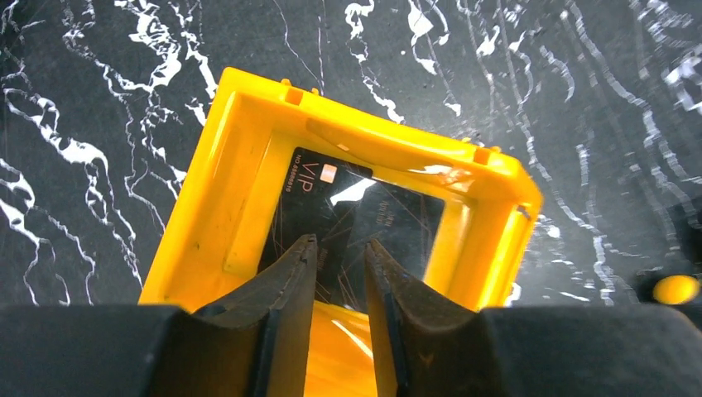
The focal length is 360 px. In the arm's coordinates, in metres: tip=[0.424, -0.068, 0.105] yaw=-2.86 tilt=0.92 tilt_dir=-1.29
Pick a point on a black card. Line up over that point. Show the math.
Black card: at (337, 204)
Going straight down, the gripper lands at: (341, 234)
Error right in the picture ≈ -0.003 m
Error up in the picture ≈ 0.019 m
Picture right, in the arm's axes = (cos(yaw), sin(yaw)) = (cos(-2.86), sin(-2.86)) = (-0.961, -0.278)
Picture up, in the arm's axes = (-sin(yaw), cos(yaw)) = (0.278, -0.961)
Move = error right × picture right + error up × picture up = -0.003 × (-0.961, -0.278) + 0.019 × (0.278, -0.961) = (0.008, -0.017) m
Goal = tip + move = (0.424, -0.068) + (0.008, -0.017) = (0.432, -0.085) m
Distance to move = √(0.008² + (-0.017)²) = 0.019 m
Lined up already (within 0.02 m)? 0.019 < 0.02, so yes
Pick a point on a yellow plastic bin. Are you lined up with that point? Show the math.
Yellow plastic bin: at (228, 204)
Going straight down, the gripper lands at: (341, 234)
Error right in the picture ≈ -0.064 m
Error up in the picture ≈ 0.017 m
Picture right, in the arm's axes = (cos(yaw), sin(yaw)) = (cos(-2.86), sin(-2.86)) = (-0.961, -0.278)
Picture up, in the arm's axes = (-sin(yaw), cos(yaw)) = (0.278, -0.961)
Move = error right × picture right + error up × picture up = -0.064 × (-0.961, -0.278) + 0.017 × (0.278, -0.961) = (0.066, 0.001) m
Goal = tip + move = (0.424, -0.068) + (0.066, 0.001) = (0.490, -0.067) m
Distance to move = √(0.066² + 0.001²) = 0.066 m
Lined up (within 0.02 m)? 0.066 ≥ 0.02, so no
